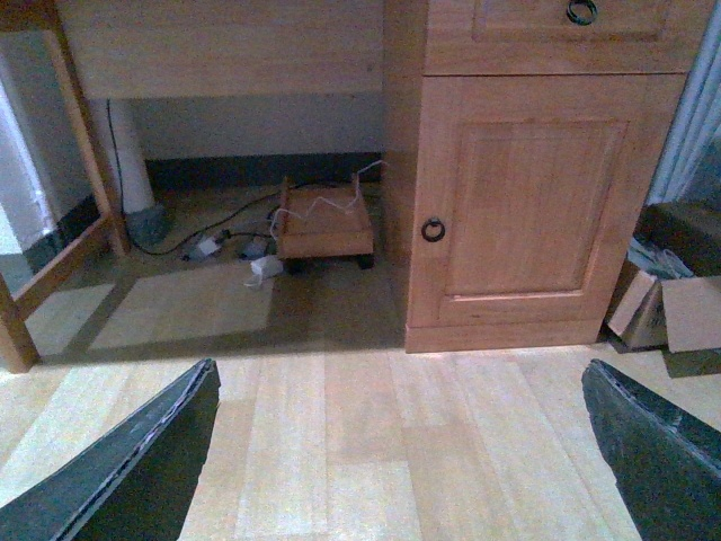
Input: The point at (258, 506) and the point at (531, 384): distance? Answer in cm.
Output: 53.3 cm
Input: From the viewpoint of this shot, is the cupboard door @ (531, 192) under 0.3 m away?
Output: nope
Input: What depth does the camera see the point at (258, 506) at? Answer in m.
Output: 0.649 m
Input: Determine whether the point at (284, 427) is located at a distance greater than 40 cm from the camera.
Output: yep
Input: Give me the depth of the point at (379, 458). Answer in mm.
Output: 719 mm
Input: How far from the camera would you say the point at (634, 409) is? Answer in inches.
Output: 3.3 in
